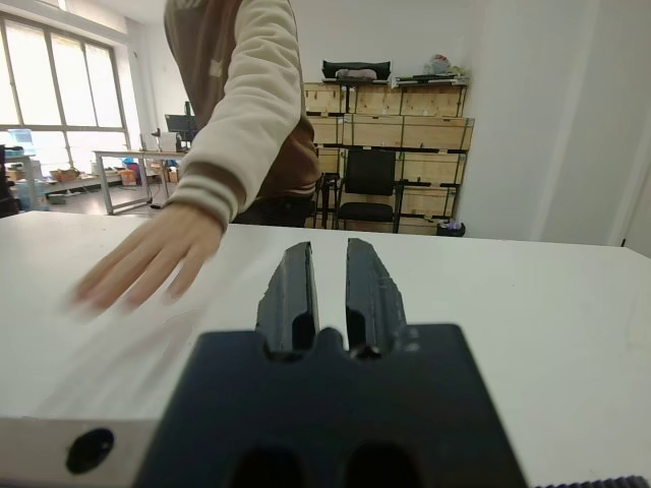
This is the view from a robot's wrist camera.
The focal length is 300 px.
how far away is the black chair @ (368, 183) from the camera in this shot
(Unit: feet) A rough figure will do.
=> That's 8 feet.
